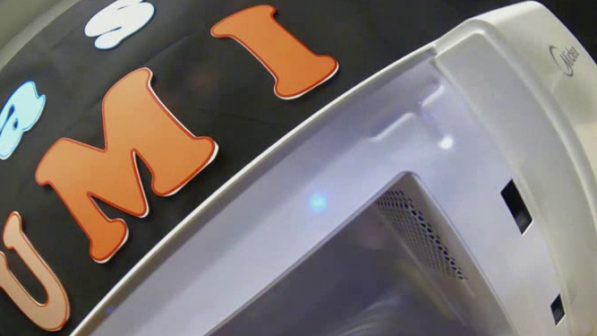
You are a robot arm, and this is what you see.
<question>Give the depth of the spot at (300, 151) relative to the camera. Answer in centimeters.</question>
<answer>7.0 centimeters from the camera.</answer>
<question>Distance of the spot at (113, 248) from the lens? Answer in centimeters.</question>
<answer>Close to 46.0 centimeters.</answer>
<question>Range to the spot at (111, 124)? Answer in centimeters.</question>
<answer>The camera is 49.8 centimeters from the spot at (111, 124).</answer>
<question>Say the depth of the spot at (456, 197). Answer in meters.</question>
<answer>Its depth is about 0.073 meters.</answer>
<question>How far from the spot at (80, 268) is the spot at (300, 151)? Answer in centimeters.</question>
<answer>Around 63.8 centimeters.</answer>
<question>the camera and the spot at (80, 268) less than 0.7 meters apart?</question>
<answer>Yes</answer>
